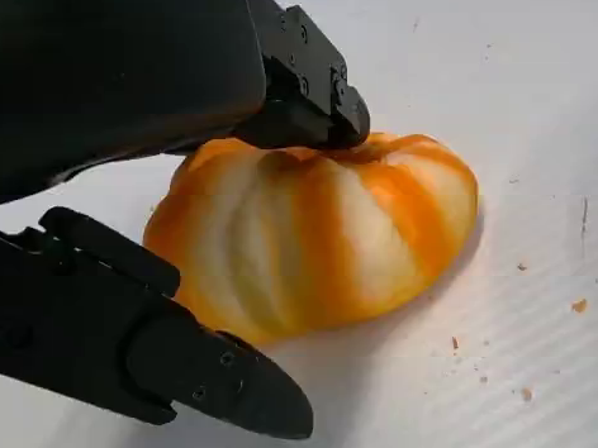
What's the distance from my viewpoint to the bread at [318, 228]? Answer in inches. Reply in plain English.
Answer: Its depth is about 5.8 inches.
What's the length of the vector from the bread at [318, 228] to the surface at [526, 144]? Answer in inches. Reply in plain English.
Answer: ~4.0 inches
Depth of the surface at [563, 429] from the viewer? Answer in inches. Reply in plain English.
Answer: 4.8 inches, roughly.
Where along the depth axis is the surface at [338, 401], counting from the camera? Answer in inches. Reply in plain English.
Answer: Roughly 5.7 inches from the viewpoint.
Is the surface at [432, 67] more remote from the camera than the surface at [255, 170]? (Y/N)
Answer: Y
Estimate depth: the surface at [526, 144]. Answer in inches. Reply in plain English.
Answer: 7.8 inches, roughly.
